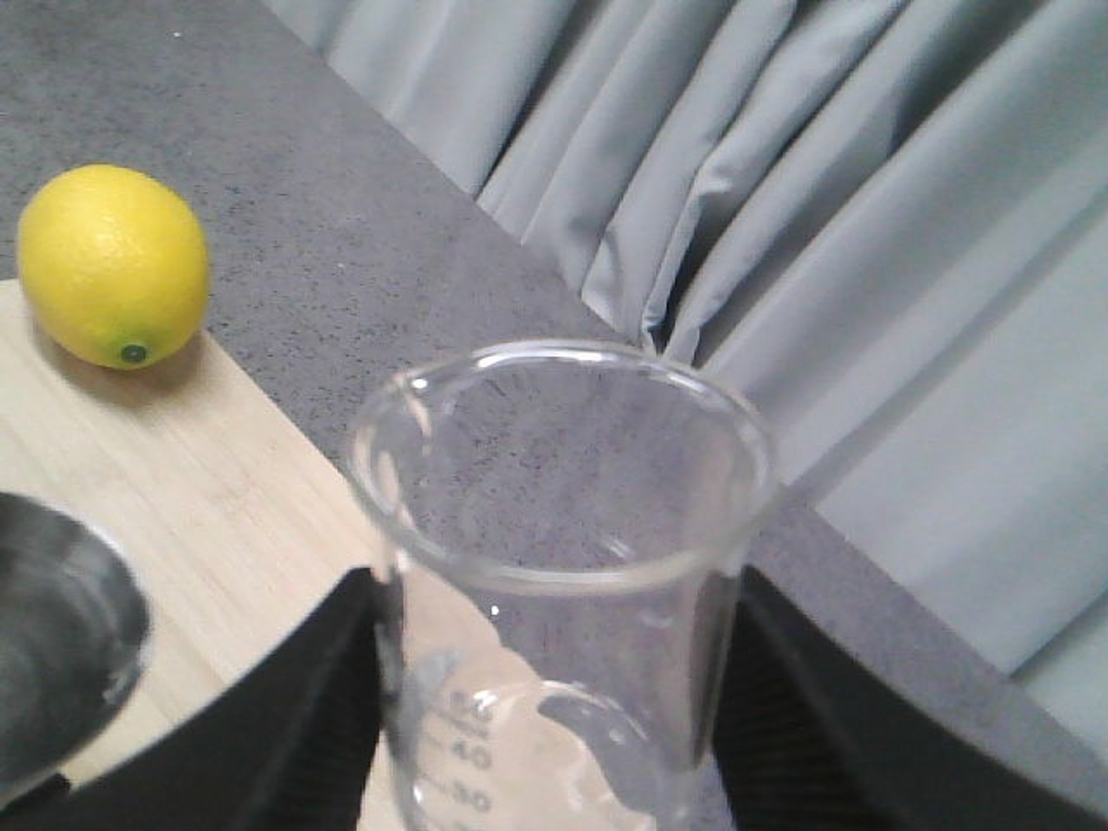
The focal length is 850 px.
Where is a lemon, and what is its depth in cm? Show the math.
Location: (109, 243)
Edges: (113, 167), (113, 366)
Span in pixels = 366 - 167 = 199 px
Actual span ≈ 7.4 cm
Distance from the camera = focal length × actual span / span in pixels = 850 × 7.4 / 199 = 31.6 cm
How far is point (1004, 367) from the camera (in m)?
0.557
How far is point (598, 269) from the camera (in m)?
0.656
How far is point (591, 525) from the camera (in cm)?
12.3
